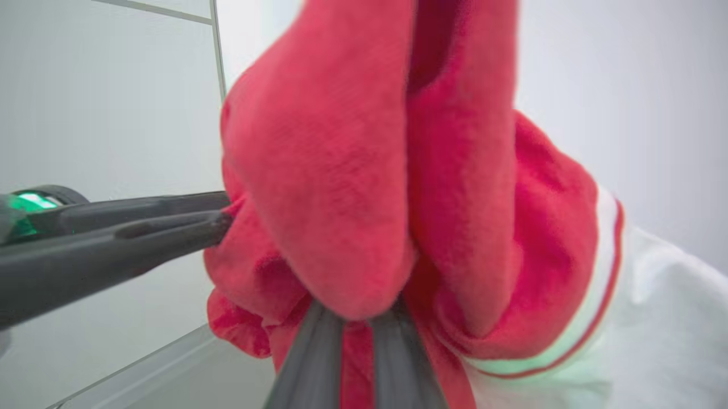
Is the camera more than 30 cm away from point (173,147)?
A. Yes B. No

A

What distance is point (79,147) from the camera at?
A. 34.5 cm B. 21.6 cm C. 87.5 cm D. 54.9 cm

D

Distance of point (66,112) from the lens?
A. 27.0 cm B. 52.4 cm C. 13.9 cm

B

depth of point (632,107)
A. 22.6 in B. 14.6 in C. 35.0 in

B

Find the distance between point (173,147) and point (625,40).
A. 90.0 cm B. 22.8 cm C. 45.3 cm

A

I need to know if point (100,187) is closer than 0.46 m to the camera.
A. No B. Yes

A

